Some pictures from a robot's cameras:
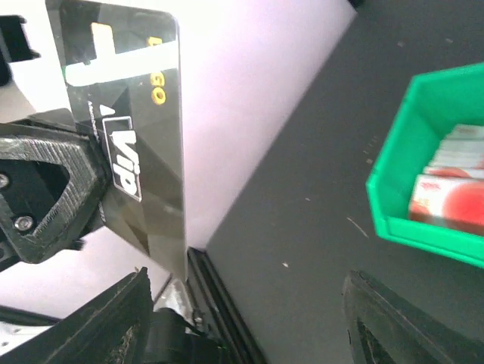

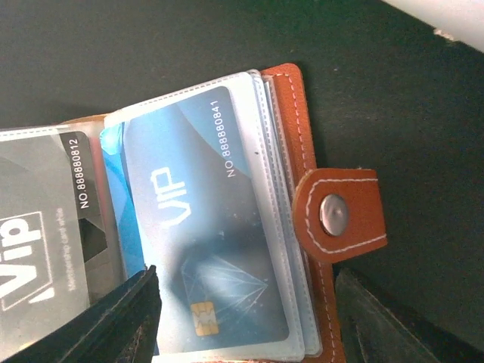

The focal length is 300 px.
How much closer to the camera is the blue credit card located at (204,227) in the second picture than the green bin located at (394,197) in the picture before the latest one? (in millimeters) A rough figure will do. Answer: 223
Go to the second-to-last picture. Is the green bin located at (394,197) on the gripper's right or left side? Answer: right
